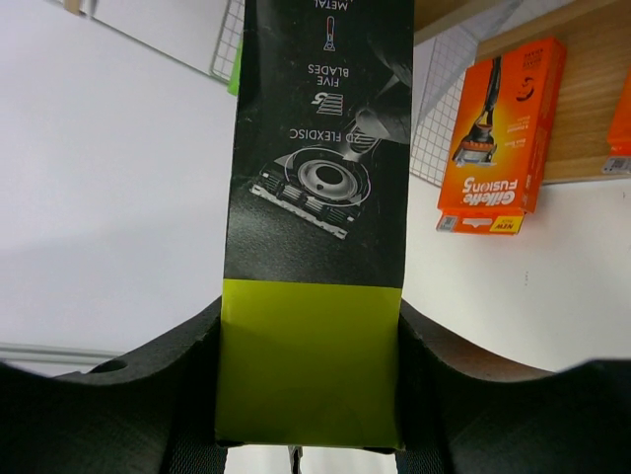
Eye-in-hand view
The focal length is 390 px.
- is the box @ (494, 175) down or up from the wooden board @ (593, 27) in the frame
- Down.
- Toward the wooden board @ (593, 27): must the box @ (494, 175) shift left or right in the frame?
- Right.
